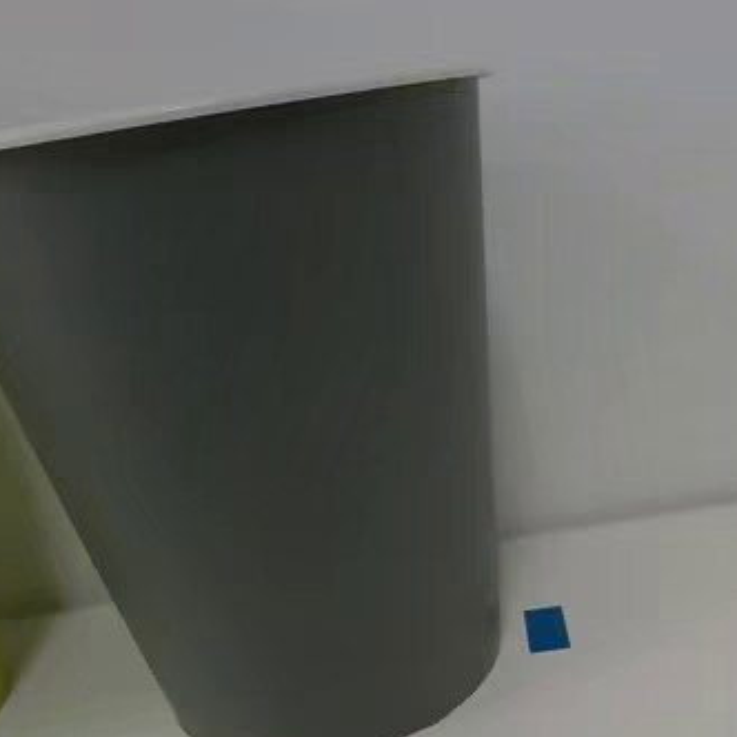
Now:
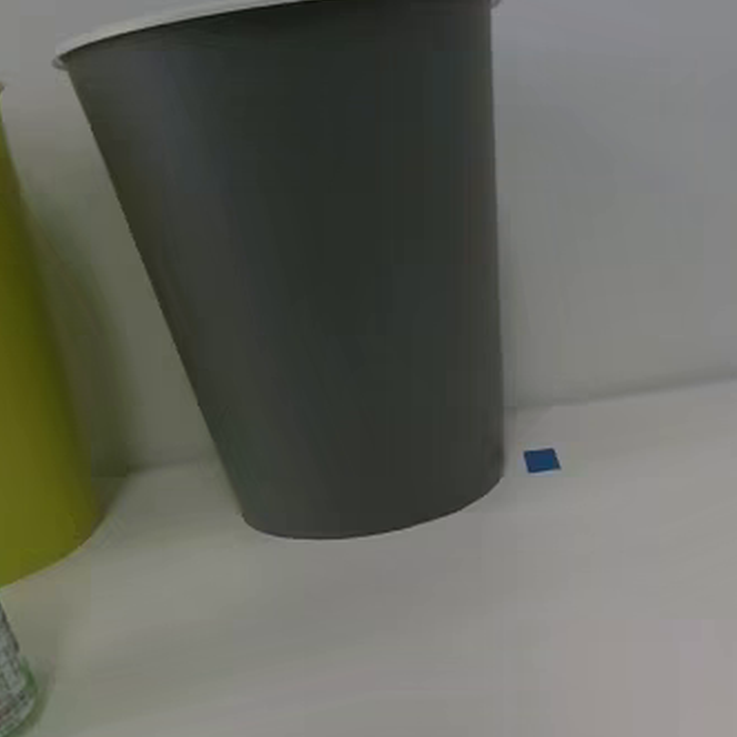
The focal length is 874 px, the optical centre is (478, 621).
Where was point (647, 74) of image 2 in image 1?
[682, 141]
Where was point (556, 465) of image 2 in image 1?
[562, 636]
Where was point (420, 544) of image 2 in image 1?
out of view
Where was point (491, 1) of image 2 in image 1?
[480, 81]
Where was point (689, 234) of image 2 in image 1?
[730, 330]
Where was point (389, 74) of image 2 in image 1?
[331, 209]
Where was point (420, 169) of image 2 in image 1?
[381, 325]
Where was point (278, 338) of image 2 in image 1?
[196, 540]
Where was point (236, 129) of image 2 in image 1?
[115, 291]
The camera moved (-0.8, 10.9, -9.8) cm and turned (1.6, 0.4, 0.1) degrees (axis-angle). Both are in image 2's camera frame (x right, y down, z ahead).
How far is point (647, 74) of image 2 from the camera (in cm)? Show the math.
Match in image 1: (682, 141)
Lens distortion: too large to triangulate
Estimated depth ≈ 50.1 cm
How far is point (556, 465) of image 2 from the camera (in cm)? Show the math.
Match in image 1: (562, 636)
Lens distortion: small
With the camera's turn undone = (562, 636) rotated by (-1.6, -0.4, -0.1) degrees = (556, 660)
Disparity in y = 660 − 465 = 195 px
Pixels from centre = 660 − 621 = 39 px
Depth = (focal length × move down − pixels from centre × move ahead) / disparity = (874 × 10.9 − 39 × (-9.8)) / 195 = (9526.6 − (-382.2)) / 195 = 9908.8 / 195 = 50.8 cm
